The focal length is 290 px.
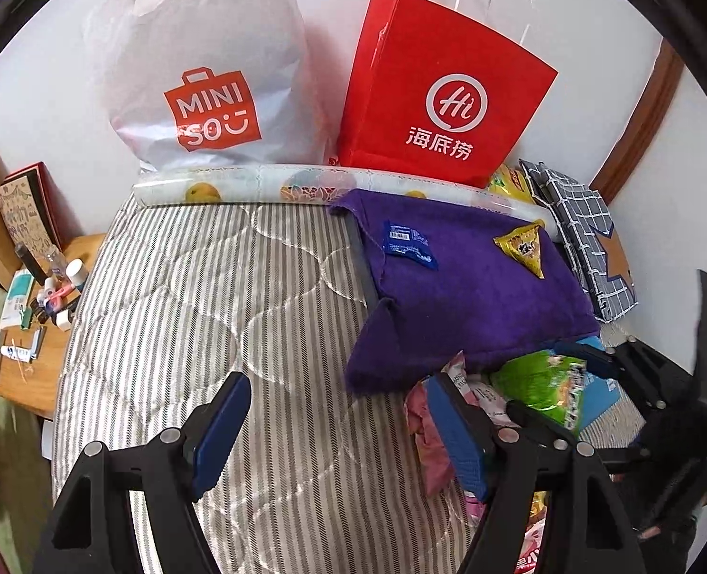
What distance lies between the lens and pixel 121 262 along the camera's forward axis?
0.226 metres

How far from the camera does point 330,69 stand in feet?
1.055

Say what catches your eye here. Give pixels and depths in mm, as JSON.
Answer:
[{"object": "orange logo", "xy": [201, 80], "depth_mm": 196}, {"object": "grey-and-white striped quilted mattress", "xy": [192, 331], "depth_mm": 211}]

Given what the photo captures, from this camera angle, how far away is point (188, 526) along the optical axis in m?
0.038

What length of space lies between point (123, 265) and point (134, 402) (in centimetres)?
14.2

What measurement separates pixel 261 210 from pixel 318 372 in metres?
0.196

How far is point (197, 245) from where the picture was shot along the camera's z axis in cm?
26.4

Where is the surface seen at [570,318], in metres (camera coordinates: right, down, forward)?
(0.306, 0.039, 0.325)

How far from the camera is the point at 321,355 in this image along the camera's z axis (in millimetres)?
228

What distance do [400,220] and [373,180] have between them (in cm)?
5.6

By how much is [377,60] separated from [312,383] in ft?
1.078

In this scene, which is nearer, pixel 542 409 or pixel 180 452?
pixel 180 452

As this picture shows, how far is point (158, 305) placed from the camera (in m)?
0.215

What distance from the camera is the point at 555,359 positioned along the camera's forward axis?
0.523 feet

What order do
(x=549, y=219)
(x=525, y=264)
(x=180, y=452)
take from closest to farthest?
(x=180, y=452) → (x=525, y=264) → (x=549, y=219)

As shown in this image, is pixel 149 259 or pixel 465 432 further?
pixel 149 259

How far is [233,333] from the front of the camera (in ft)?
0.723

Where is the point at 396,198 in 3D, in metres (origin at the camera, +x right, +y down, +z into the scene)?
(0.051, -0.103, 0.328)
